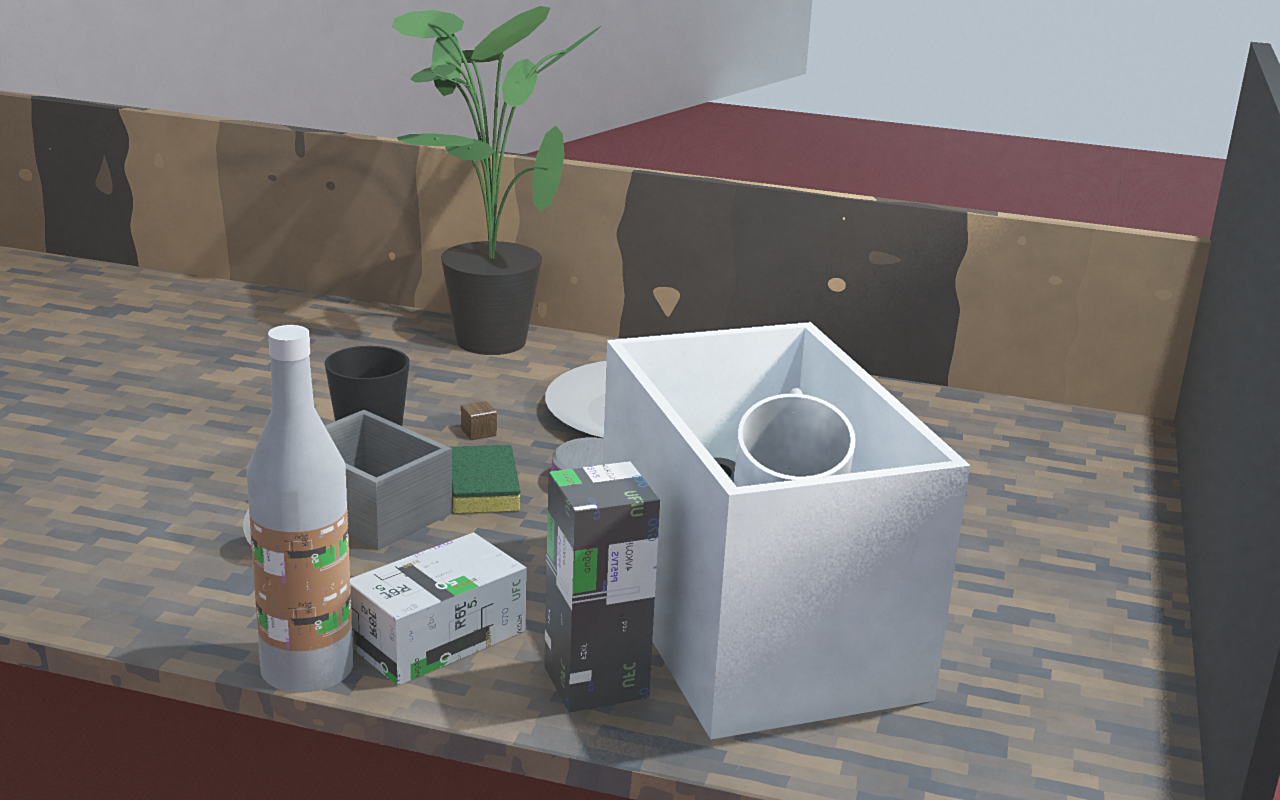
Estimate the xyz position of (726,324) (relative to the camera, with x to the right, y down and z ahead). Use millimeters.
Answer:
(107, -94, 1927)

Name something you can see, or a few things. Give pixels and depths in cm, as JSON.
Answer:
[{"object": "bottle", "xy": [299, 532], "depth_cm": 120.1}]

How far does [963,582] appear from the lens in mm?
1465

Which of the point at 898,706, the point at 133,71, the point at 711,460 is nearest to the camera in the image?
the point at 711,460

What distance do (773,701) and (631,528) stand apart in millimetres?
183

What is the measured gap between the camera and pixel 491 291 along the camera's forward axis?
185.5 centimetres

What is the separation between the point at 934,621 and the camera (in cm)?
125.4

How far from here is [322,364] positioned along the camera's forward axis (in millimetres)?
1859

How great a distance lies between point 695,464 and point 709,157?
13.482 ft

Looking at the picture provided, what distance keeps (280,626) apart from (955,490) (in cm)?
54.4

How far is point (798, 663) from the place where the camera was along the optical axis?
1226 mm

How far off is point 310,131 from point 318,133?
14 millimetres

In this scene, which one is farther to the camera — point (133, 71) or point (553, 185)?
point (133, 71)

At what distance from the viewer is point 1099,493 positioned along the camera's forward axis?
1.643m

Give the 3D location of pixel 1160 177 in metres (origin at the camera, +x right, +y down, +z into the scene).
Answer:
(1.756, -0.751, 5.233)

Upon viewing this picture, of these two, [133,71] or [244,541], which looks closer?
[244,541]

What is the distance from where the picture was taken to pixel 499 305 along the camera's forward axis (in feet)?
6.129

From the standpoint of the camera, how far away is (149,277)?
209.5 cm
